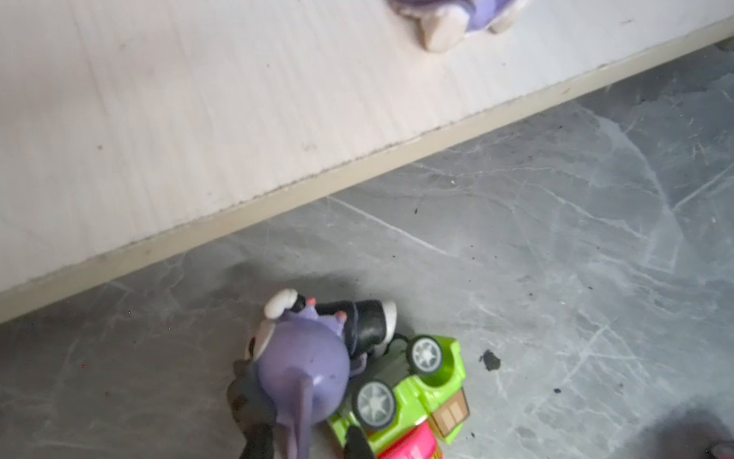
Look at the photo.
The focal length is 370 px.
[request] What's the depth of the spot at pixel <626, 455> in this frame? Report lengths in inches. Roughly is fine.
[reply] 6 in
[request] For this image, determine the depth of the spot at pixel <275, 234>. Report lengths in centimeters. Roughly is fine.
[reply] 14 cm
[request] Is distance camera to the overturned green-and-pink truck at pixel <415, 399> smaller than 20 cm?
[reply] yes
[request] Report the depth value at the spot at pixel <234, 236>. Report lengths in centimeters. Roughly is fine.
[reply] 14 cm
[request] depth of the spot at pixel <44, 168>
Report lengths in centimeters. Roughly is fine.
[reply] 7 cm
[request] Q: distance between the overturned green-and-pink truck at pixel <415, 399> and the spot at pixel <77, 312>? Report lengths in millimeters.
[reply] 120 mm
